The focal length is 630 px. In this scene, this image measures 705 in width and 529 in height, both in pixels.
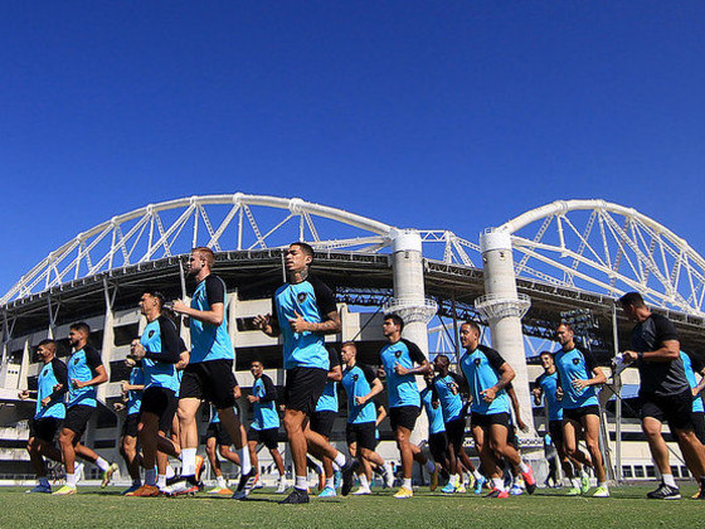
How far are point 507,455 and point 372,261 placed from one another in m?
37.0

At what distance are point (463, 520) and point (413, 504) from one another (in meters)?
2.23

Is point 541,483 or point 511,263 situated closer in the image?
point 541,483

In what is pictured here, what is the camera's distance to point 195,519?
3.63 metres

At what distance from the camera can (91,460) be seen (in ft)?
32.1

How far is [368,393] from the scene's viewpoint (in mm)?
9390

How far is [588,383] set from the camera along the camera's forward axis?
8150 millimetres

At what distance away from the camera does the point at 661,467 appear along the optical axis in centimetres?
632

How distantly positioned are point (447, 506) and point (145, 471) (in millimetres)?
3611

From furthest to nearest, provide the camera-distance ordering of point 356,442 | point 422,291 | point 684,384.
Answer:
point 422,291, point 356,442, point 684,384

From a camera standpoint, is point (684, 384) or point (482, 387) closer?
point (684, 384)

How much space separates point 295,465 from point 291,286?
1.63 m

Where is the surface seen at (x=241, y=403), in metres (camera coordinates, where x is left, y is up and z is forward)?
(7.98, -10.02, 45.80)

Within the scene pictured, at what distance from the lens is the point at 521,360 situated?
4139cm

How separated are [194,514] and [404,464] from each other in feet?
15.3

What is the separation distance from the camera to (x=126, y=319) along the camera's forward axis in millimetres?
47688

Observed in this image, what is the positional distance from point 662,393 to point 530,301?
4198cm

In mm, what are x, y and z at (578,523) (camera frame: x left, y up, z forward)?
(-1269, -1453, 3475)

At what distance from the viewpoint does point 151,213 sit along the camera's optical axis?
6184 cm

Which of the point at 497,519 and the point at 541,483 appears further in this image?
the point at 541,483

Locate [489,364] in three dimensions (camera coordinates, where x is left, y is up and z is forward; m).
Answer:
(-1.82, -1.33, 8.29)

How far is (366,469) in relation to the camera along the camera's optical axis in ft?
33.2

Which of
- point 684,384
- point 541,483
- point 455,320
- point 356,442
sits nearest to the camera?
point 684,384
